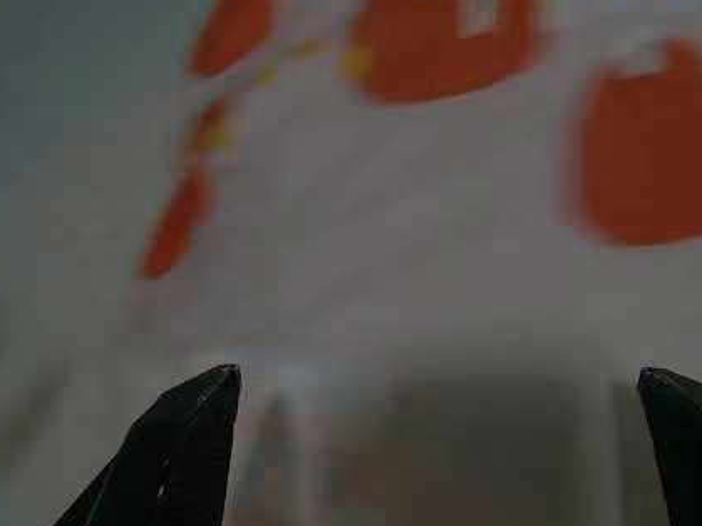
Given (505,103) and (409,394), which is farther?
(505,103)

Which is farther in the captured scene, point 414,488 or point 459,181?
point 459,181

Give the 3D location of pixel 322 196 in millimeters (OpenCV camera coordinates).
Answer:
(-8, -18, 181)

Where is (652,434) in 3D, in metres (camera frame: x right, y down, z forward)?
(0.048, 0.028, 0.103)

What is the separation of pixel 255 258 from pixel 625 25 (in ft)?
0.376

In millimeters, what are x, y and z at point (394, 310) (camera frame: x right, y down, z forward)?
(10, 11, 154)

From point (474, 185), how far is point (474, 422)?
0.192 ft

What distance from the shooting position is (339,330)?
0.158 m

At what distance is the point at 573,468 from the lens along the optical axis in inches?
4.96

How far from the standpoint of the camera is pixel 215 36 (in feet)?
0.866

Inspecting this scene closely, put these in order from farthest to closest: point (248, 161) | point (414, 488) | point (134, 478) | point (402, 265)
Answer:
point (248, 161), point (402, 265), point (414, 488), point (134, 478)

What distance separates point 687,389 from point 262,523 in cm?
9.4

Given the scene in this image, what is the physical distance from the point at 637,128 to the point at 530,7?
0.053 metres

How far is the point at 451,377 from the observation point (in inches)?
5.58

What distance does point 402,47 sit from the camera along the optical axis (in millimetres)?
195

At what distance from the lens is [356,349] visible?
15.3cm

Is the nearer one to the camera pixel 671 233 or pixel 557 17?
pixel 671 233

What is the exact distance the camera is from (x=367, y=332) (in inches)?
6.08

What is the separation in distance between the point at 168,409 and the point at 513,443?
0.071 m

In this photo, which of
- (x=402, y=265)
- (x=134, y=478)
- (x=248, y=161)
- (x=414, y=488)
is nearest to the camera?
(x=134, y=478)

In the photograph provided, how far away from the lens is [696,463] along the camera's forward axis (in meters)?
0.088

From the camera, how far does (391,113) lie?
18.5cm

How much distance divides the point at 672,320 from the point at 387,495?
2.71 inches
